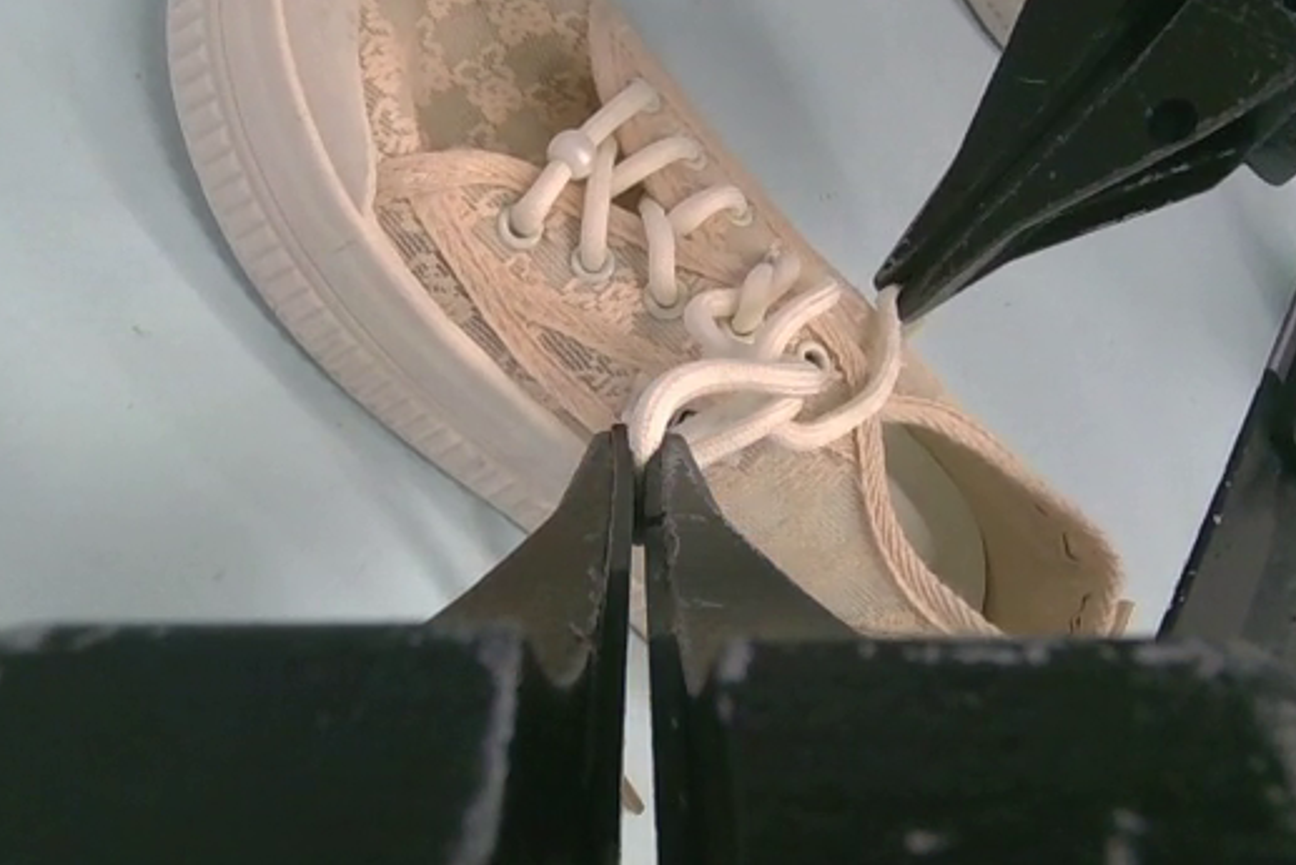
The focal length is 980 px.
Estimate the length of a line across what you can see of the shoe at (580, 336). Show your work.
Real span ~ 9.4 cm
Opposite edges: (441, 468), (751, 176)
Span in the image = sqrt((751 - 441)**2 + (468 - 176)**2) = 426 px
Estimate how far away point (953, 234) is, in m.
0.205
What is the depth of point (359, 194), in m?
0.177
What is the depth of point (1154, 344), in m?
0.403
